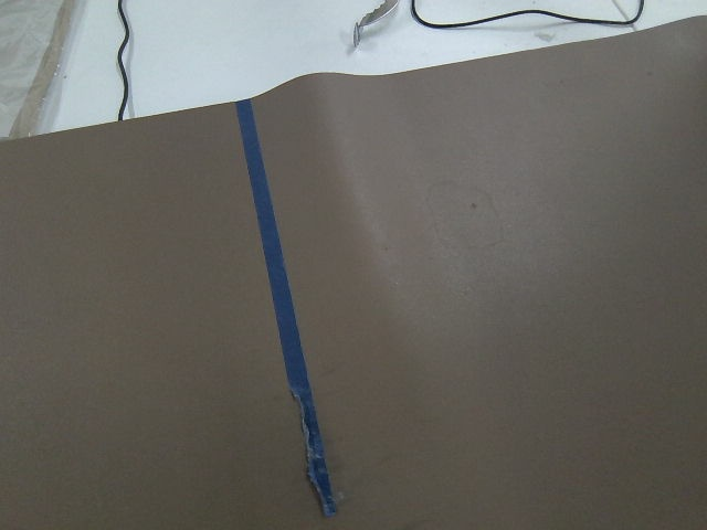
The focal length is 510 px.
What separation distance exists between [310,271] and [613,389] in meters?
0.167

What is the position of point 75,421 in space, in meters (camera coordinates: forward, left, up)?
(0.249, 0.135, -0.074)

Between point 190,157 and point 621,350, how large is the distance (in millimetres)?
271

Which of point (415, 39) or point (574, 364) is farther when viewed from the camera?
point (415, 39)

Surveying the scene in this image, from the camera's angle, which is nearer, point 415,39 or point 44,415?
point 44,415

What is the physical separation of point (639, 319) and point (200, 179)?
0.860ft

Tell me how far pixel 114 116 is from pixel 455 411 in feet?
1.332

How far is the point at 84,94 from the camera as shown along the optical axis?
48.4 centimetres

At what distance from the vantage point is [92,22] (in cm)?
53.0

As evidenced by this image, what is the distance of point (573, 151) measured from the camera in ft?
1.068

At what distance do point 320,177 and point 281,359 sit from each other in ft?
0.381

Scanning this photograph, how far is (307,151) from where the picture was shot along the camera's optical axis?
32.3cm

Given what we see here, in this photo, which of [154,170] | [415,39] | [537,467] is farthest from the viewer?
[415,39]

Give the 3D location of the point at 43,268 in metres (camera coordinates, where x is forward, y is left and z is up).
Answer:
(0.287, 0.173, 0.000)

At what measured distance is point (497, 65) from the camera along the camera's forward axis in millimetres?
360

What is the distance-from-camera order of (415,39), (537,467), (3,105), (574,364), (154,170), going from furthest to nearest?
1. (415,39)
2. (3,105)
3. (154,170)
4. (574,364)
5. (537,467)

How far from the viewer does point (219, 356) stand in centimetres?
26.4

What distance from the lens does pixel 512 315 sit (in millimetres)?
274

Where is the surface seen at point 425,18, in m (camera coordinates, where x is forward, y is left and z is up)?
(0.540, -0.075, 0.263)

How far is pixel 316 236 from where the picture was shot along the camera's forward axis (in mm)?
296

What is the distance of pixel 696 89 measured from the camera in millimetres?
351

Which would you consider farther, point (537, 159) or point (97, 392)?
point (537, 159)

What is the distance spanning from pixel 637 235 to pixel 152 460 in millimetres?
287
